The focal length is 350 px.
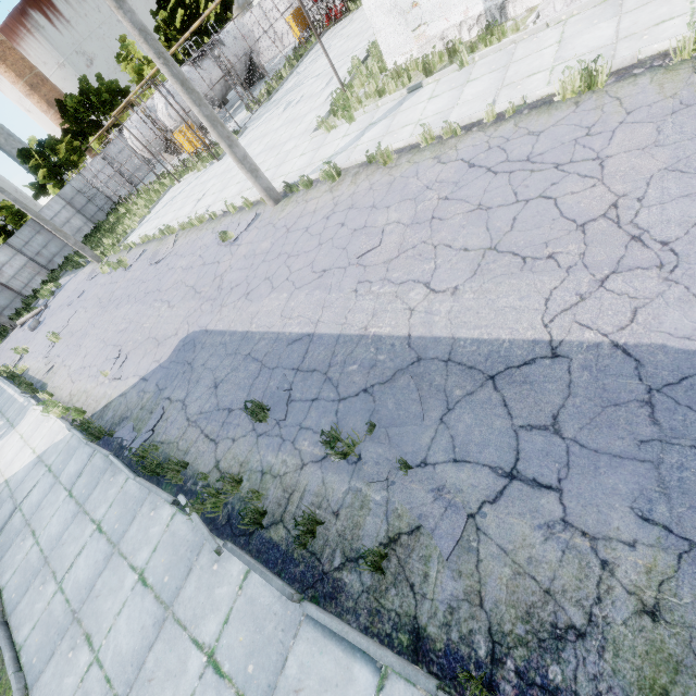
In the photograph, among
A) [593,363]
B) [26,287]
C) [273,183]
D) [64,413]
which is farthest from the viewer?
[26,287]

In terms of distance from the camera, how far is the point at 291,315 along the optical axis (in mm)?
6953

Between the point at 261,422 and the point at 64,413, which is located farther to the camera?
the point at 64,413

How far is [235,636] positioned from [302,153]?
43.5 ft

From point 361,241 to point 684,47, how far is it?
5550 mm

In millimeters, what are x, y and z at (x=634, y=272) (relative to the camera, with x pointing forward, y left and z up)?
(3828, -3152, 831)

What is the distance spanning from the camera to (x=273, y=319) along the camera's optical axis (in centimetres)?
725

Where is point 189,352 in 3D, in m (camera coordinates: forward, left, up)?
(8.42, 3.83, -0.12)

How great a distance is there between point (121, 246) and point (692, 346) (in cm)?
2354

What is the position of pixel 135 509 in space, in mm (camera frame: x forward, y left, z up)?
(6156, 3761, -2857)

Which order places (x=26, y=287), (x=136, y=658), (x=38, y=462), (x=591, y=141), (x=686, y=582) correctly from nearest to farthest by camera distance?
1. (x=686, y=582)
2. (x=136, y=658)
3. (x=591, y=141)
4. (x=38, y=462)
5. (x=26, y=287)

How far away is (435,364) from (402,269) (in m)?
2.12

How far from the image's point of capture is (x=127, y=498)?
21.2 ft

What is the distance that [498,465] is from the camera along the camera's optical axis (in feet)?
11.4

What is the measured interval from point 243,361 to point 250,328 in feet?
2.89

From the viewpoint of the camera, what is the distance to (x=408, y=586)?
3.30 metres

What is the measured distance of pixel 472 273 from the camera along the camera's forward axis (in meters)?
5.06

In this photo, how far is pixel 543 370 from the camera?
376 centimetres

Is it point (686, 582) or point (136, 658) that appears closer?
point (686, 582)

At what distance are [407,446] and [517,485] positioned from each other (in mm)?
1219

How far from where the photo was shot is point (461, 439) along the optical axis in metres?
3.81

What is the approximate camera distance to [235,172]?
16219 mm

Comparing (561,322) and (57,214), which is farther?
(57,214)
